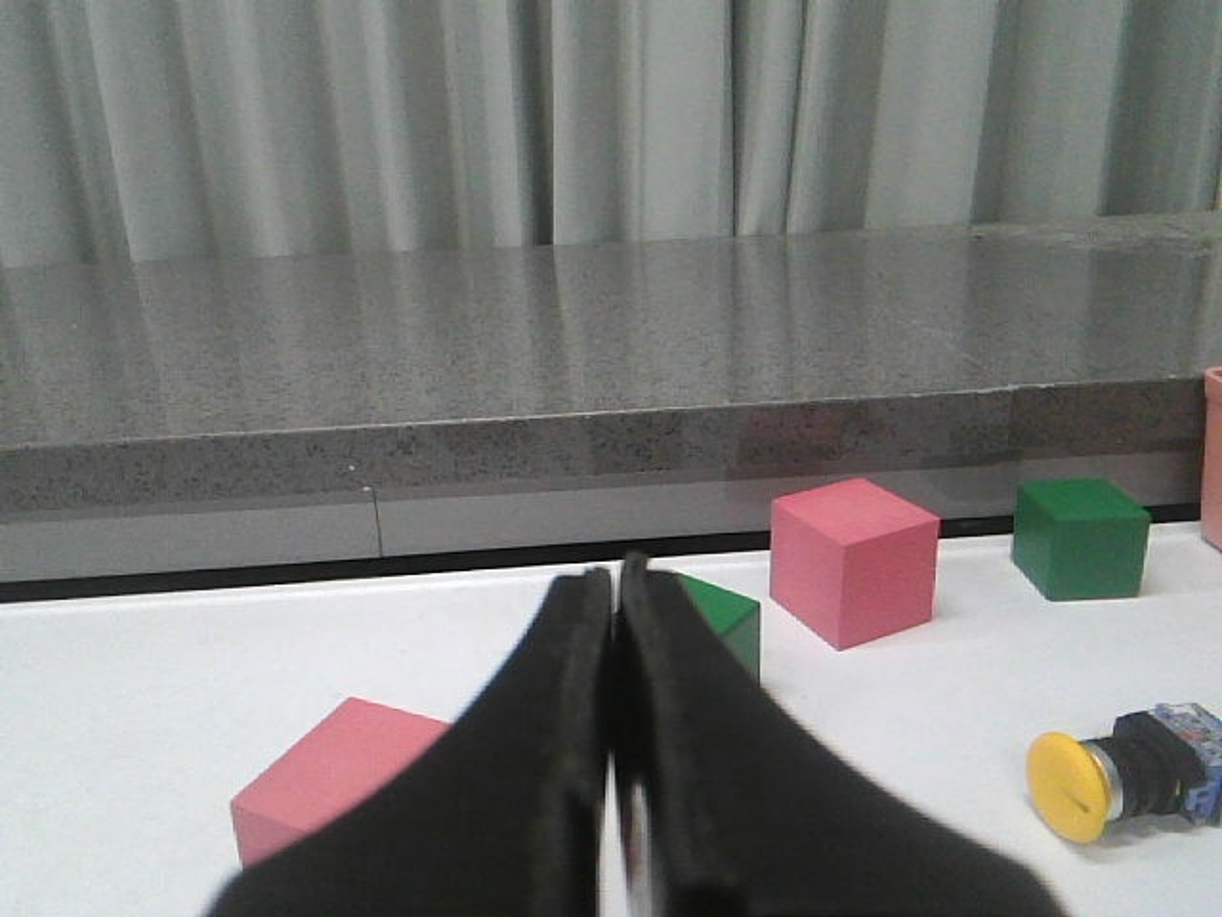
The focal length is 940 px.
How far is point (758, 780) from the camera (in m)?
0.07
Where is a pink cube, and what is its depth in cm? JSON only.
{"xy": [854, 549], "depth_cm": 45.9}
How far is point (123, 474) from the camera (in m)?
0.54
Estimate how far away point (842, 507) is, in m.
0.49
